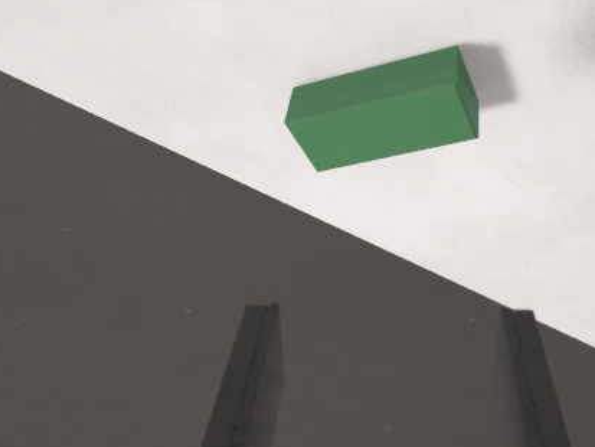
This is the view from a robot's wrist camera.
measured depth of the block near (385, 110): 194 millimeters
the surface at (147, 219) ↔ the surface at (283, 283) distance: 65 millimeters
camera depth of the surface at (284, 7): 194 millimeters
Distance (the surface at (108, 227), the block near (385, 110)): 150 millimeters
